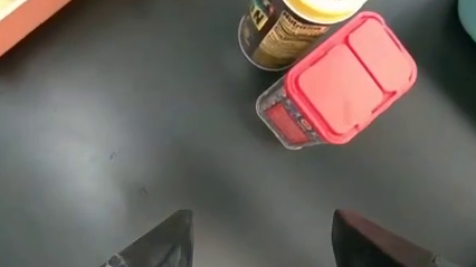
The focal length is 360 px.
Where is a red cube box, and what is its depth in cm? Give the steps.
Location: (340, 79)
Endpoints: (309, 53), (368, 125)
Apparent size = sqrt((368 - 309)**2 + (125 - 53)**2) = 93 px
True size ~ 4.7 cm
Depth = focal length * true size / apparent size = 360 * 4.7 / 93 = 18.2 cm
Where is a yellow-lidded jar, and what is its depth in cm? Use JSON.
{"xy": [301, 12], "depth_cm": 16.5}
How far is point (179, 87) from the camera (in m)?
0.25
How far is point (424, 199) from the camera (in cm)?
28.1
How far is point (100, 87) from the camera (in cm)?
24.4
